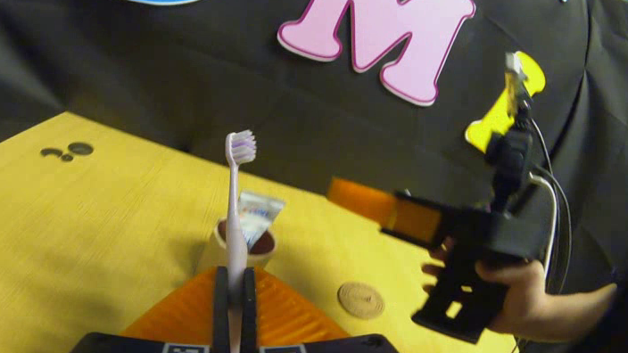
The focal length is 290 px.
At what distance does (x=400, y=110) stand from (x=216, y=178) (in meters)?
0.41

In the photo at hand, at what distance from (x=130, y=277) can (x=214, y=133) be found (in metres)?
0.38

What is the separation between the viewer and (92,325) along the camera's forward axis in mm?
190

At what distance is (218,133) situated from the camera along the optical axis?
55.7 cm

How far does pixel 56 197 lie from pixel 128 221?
4.91 inches

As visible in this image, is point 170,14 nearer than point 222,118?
Yes

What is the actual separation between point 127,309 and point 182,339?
0.25m

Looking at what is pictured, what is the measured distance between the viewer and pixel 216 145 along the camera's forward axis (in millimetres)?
578

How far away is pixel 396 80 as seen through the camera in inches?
20.25

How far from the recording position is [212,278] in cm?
12.3

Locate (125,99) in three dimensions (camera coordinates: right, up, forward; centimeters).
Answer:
(-38.4, 17.7, 47.4)

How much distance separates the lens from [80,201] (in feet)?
1.05

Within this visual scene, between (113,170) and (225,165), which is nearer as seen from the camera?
(113,170)

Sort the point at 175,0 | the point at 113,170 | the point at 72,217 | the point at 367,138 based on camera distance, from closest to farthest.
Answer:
the point at 72,217, the point at 175,0, the point at 113,170, the point at 367,138

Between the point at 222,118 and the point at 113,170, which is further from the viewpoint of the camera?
the point at 222,118

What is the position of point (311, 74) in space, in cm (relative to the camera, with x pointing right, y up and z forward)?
(0.3, 20.7, 48.8)

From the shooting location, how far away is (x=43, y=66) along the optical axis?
34.9cm

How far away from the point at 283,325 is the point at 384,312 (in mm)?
401

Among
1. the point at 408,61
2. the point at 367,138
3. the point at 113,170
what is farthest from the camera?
the point at 367,138

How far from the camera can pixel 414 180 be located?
0.69m

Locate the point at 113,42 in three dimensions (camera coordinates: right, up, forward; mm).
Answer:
(-359, 282, 375)

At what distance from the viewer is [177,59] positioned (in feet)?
1.41

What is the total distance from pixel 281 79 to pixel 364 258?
0.41 metres
